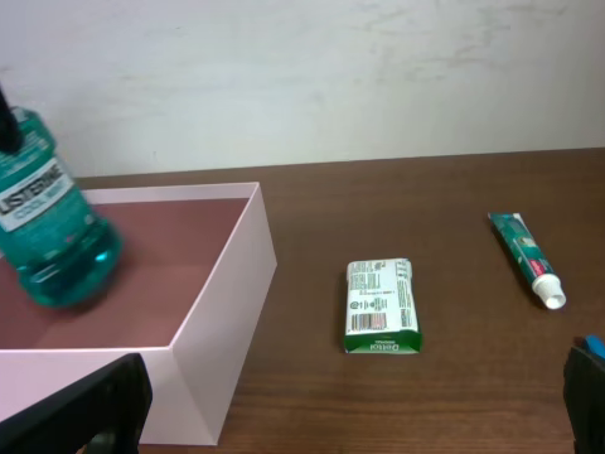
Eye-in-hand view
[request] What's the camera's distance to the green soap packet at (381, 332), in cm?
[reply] 29.1 cm.
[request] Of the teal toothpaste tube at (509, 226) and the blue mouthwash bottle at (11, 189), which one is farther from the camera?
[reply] The teal toothpaste tube.
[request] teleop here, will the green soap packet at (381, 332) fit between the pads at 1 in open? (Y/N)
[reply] N.
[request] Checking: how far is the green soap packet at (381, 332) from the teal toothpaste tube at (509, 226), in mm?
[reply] 199 mm.
